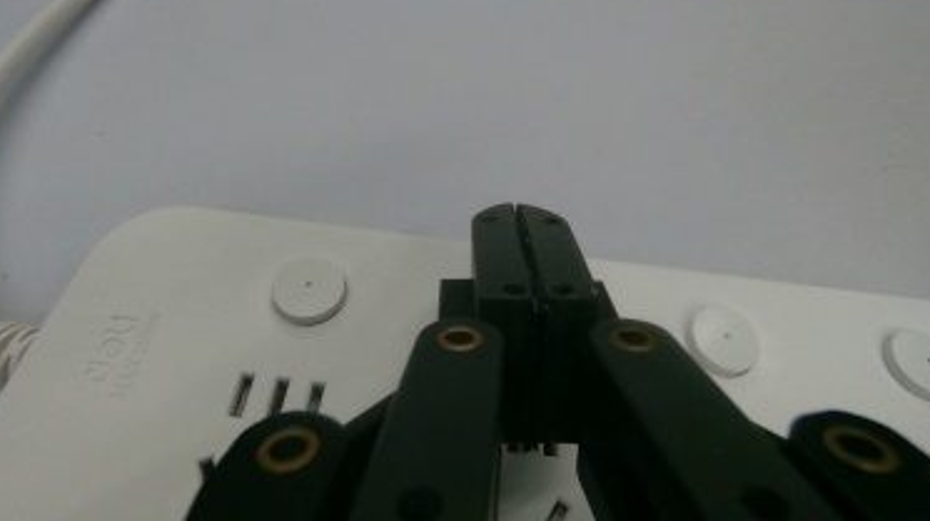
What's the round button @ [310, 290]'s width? 1.4 cm
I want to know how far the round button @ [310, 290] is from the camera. 10.6 cm
